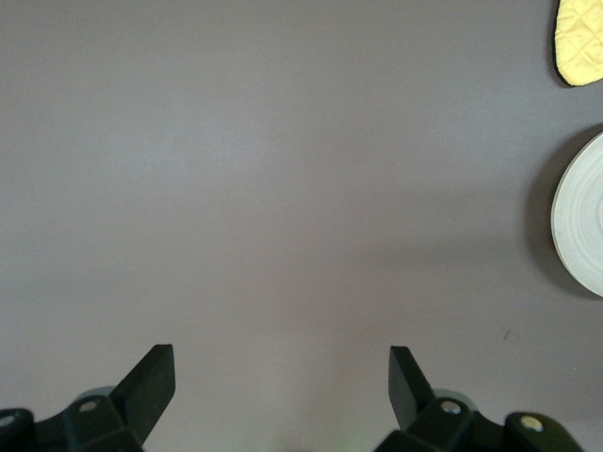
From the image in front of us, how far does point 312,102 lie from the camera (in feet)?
1.929

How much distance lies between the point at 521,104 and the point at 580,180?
15.2 centimetres

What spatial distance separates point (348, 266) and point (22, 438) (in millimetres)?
557

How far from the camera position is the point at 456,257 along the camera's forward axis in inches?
24.55

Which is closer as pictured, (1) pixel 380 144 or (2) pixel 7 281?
(1) pixel 380 144

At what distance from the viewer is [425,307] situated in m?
0.640

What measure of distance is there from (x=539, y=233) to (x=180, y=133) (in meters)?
0.626

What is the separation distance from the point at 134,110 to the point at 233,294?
35.3 centimetres

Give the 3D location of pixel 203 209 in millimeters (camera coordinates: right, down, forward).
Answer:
(-172, -35, 626)

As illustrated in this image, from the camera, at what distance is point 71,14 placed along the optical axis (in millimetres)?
584

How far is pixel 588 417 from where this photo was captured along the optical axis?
663mm

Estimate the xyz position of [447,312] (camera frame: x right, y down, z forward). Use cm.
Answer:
(25.1, 14.5, 64.0)

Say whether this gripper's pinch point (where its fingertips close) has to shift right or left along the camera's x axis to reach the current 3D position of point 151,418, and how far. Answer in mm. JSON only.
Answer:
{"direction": "left", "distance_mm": 43}

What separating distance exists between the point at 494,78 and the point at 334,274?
0.407 m

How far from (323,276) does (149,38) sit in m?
0.486

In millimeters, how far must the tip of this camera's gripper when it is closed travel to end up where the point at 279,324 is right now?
504

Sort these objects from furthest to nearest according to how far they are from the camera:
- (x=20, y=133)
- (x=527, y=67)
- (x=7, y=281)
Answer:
(x=7, y=281) > (x=20, y=133) > (x=527, y=67)

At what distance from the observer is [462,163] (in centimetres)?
59.7

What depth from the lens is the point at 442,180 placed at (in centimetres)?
60.2

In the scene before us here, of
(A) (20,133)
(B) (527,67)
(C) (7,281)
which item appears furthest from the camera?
(C) (7,281)

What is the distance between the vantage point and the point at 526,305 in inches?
24.94

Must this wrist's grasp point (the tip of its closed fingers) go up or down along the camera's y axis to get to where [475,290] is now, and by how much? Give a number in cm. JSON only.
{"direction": "down", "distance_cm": 4.3}

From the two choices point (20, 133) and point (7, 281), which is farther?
point (7, 281)

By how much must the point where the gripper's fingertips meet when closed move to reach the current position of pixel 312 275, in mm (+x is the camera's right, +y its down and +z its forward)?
(24, 17, 472)

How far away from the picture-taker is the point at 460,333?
0.646 meters

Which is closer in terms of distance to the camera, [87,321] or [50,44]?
[50,44]

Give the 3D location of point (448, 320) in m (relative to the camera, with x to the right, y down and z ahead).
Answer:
(0.254, 0.160, 0.643)
